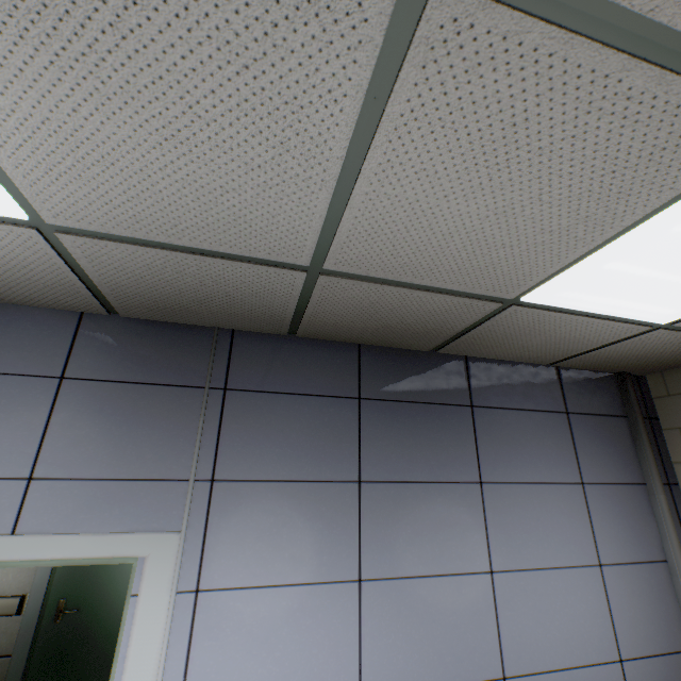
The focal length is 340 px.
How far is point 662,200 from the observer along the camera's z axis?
1052 mm

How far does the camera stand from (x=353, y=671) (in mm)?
1674

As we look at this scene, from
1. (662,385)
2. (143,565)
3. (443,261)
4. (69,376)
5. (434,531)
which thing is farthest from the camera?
(662,385)

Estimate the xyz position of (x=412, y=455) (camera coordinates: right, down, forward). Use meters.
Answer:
(0.45, 0.72, 2.12)

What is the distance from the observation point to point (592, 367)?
2.69 metres

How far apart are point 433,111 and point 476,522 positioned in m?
2.18

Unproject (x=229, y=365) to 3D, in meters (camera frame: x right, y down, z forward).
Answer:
(-0.66, 0.15, 2.02)

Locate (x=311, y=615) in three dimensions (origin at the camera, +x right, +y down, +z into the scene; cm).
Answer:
(-15, 138, 171)

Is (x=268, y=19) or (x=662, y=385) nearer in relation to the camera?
(x=268, y=19)

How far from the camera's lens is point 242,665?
1.57 meters

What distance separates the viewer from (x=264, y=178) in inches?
39.5

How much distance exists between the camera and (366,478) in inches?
78.9

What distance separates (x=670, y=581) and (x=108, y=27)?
12.6 feet

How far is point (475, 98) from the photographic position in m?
0.78

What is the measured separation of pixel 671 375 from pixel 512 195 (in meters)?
2.77

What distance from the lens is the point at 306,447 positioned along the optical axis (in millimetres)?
1977

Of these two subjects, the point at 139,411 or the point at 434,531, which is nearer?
the point at 139,411

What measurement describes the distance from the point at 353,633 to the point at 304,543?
491 millimetres

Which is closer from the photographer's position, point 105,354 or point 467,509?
point 105,354

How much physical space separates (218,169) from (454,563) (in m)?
2.28

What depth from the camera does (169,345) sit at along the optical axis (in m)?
1.97

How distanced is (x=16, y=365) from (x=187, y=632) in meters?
1.56

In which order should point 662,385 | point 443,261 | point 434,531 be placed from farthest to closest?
point 662,385, point 434,531, point 443,261
